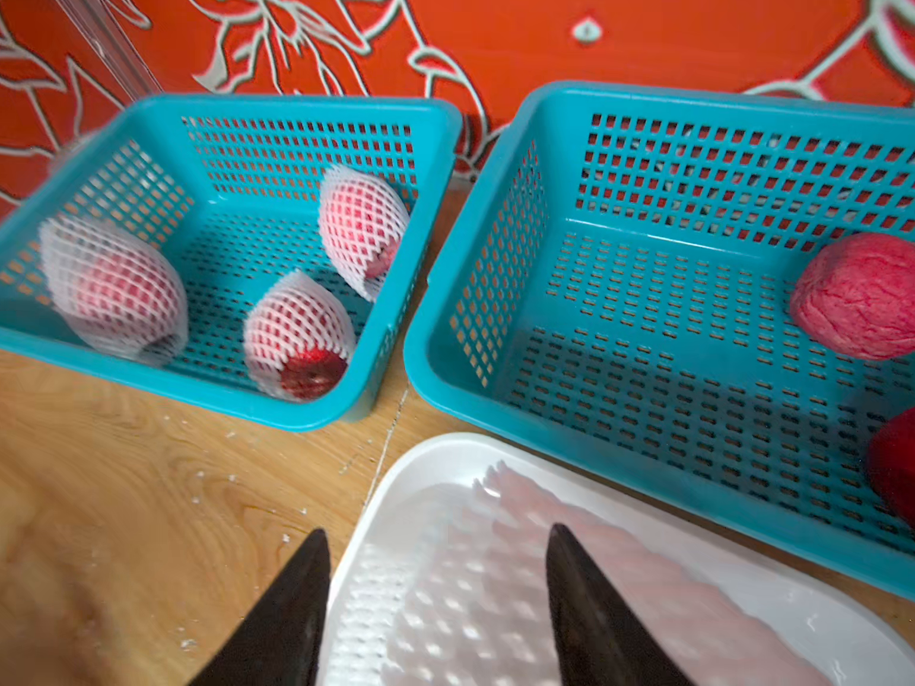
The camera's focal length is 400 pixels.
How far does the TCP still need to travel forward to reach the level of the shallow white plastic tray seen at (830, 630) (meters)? Something like 0.037 m.
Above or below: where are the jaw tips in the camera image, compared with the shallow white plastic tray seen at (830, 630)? In the camera image, the jaw tips are above the shallow white plastic tray seen at (830, 630).
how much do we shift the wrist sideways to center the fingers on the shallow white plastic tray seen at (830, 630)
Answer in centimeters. Probably 16.8 cm right.
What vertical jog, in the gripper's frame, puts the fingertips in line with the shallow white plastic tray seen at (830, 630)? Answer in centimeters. Move the gripper 10.1 cm down.
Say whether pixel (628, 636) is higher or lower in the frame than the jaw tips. Pixel (628, 636) is lower in the frame.
